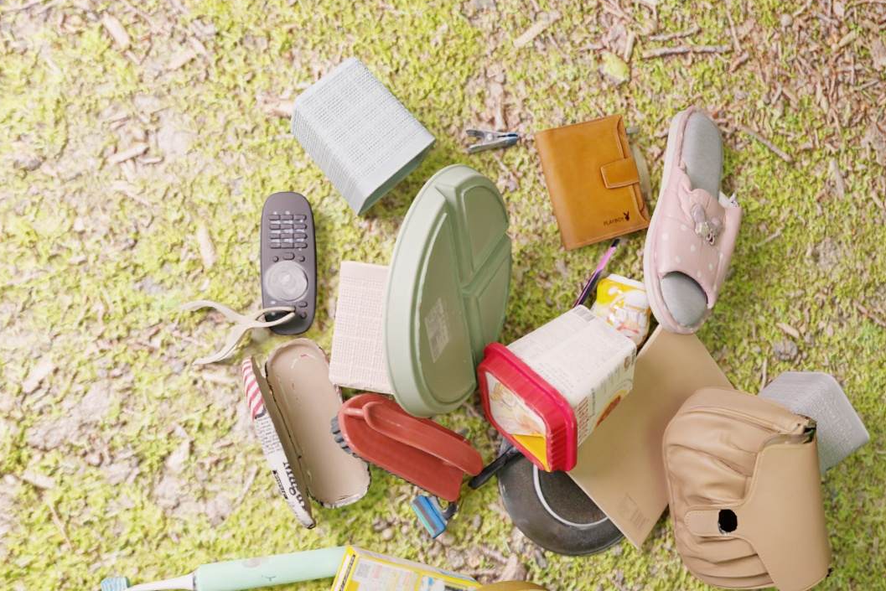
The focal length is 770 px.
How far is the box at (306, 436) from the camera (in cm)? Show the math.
Edges: (276, 348), (337, 508)
Actual span across the line of sight ≈ 15.4 cm
Apparent span = sqrt((337 - 276)^2 + (508 - 348)^2) = 171 px
Depth = focal length * actual span / apparent span = 770 * 15.4 / 171 = 69.3 cm
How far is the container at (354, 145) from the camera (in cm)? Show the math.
Edges: (316, 81), (398, 183)
Actual span across the line of sight ≈ 12.4 cm
Apparent span = sqrt((398 - 316)^2 + (183 - 81)^2) = 131 px
Depth = focal length * actual span / apparent span = 770 * 12.4 / 131 = 72.9 cm
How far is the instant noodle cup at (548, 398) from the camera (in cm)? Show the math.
Edges: (603, 318), (511, 443)
Actual span across the line of sight ≈ 14.7 cm
Apparent span = sqrt((603 - 511)^2 + (443 - 318)^2) = 155 px
Depth = focal length * actual span / apparent span = 770 * 14.7 / 155 = 73.0 cm
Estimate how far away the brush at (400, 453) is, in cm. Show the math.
Edges: (342, 404), (479, 473)
Actual span across the line of sight ≈ 13.9 cm
Apparent span = sqrt((479 - 342)^2 + (473 - 404)^2) = 153 px
Depth = focal length * actual span / apparent span = 770 * 13.9 / 153 = 70.0 cm
